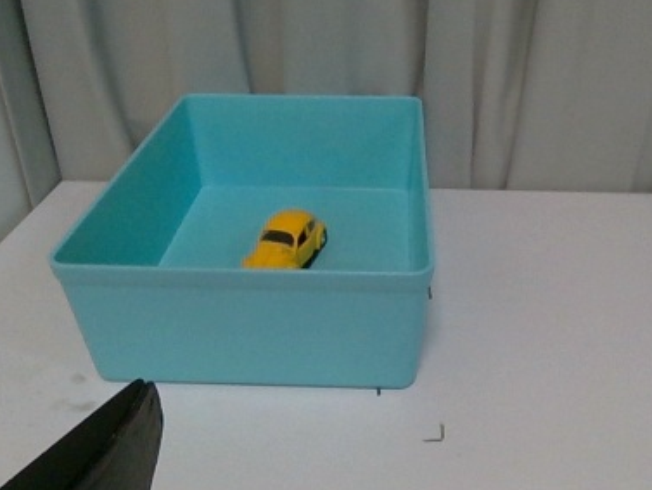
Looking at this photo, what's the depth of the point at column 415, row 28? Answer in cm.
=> 59.7 cm
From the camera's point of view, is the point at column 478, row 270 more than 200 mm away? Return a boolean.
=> True
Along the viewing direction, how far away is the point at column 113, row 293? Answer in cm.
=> 42.9 cm
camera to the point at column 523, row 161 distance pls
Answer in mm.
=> 665 mm
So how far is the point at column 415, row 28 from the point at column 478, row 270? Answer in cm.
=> 21.8 cm
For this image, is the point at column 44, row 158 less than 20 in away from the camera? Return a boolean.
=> False
